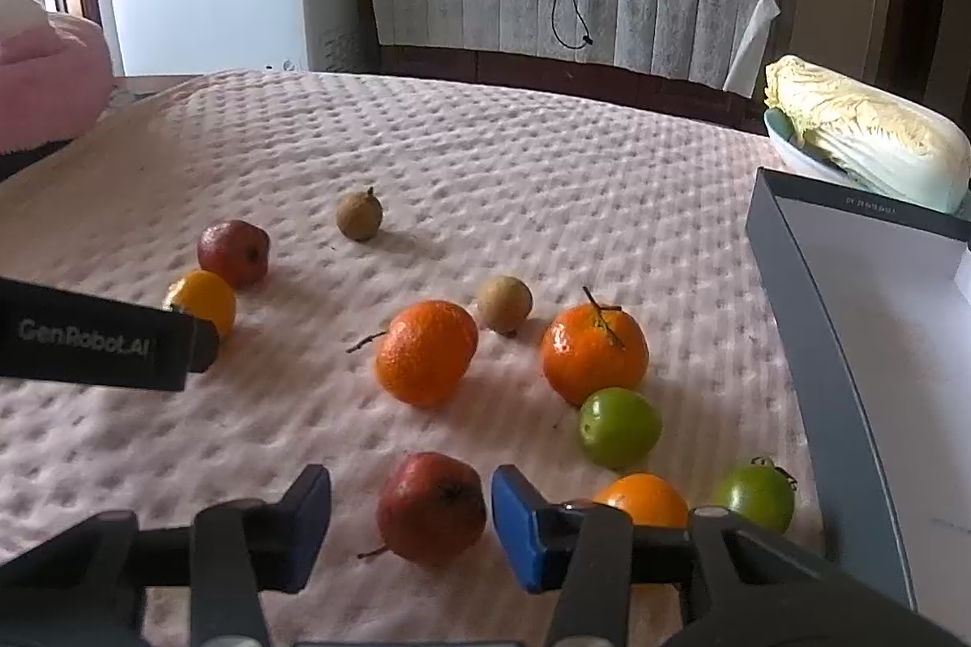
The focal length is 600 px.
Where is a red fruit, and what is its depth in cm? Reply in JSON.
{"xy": [430, 508], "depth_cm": 15.9}
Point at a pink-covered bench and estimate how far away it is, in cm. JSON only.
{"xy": [481, 158], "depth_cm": 39.7}
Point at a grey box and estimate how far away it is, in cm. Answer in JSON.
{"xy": [797, 288], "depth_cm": 22.3}
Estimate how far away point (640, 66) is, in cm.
151.8
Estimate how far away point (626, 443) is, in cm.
18.5
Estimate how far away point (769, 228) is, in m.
0.271
